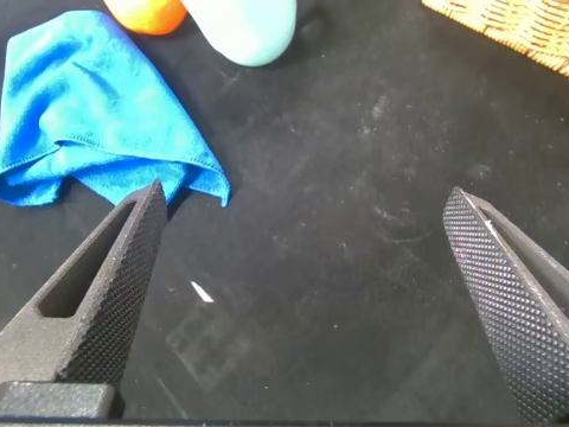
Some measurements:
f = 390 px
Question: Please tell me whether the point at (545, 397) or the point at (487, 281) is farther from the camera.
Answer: the point at (487, 281)

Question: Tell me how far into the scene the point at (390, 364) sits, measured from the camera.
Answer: 23.3 cm

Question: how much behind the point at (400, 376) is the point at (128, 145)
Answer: 5.2 cm

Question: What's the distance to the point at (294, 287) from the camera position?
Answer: 25.9 cm

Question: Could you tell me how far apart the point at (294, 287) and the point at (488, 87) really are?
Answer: 18.8 cm

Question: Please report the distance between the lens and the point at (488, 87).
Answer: 26.1 cm

